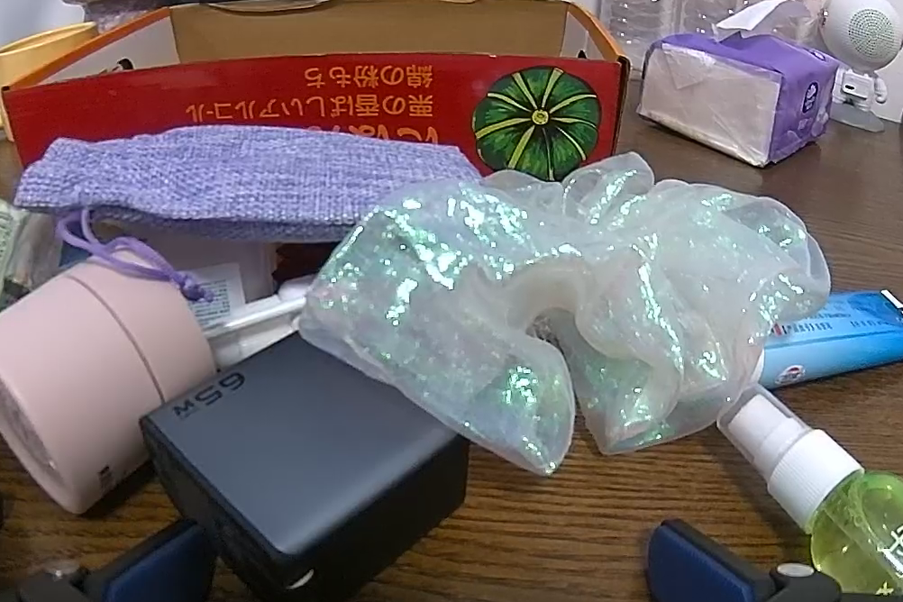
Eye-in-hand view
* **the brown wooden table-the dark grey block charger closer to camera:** the dark grey block charger
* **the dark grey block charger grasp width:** 54 millimetres
